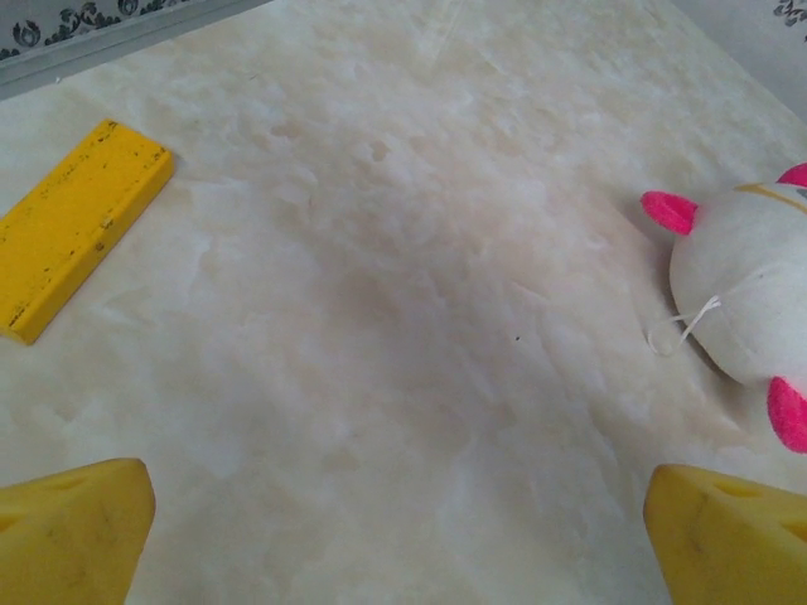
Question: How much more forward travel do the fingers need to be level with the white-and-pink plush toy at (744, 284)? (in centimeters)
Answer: About 14.1 centimeters along the axis.

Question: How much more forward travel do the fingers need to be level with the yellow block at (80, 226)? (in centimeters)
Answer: About 10.4 centimeters along the axis.

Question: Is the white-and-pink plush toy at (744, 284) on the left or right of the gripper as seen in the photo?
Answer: Right, judging by the image.

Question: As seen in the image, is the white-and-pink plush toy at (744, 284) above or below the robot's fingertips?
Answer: The white-and-pink plush toy at (744, 284) appears above the robot's fingertips in the image.

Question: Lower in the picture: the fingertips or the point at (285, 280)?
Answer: The fingertips are lower in the picture.

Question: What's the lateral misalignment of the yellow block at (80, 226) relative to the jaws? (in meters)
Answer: 0.117 meters to the left to line up with the yellow block at (80, 226).

